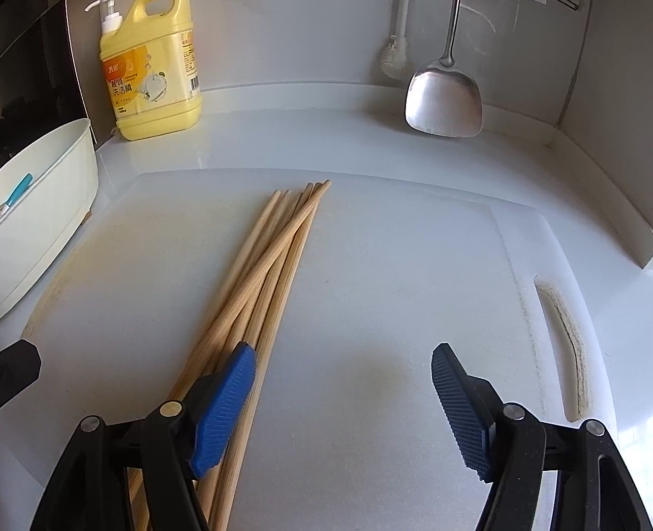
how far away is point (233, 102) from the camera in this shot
about 385 millimeters
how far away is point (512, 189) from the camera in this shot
about 254 millimeters
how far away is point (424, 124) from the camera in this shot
about 313 millimeters
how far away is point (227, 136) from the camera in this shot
about 324 millimeters
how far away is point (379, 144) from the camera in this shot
about 301 millimeters
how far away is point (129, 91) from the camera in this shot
about 294 millimeters
